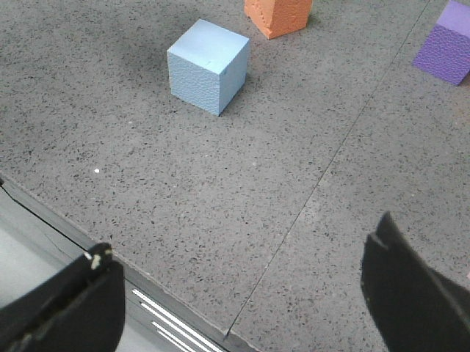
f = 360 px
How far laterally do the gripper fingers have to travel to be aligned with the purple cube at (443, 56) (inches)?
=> Right 9.4 in
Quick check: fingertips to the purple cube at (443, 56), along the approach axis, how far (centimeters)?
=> Approx. 34.7 cm
